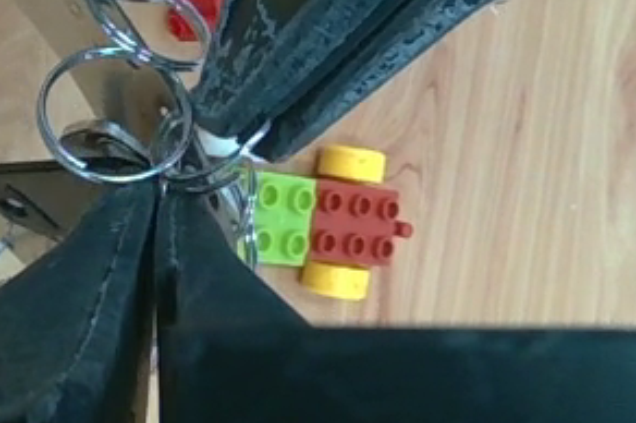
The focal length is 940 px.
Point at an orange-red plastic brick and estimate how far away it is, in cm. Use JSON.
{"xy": [360, 225], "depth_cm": 37.7}
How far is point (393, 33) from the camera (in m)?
0.118
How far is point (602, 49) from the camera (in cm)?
52.2
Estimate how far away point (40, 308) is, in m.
0.090
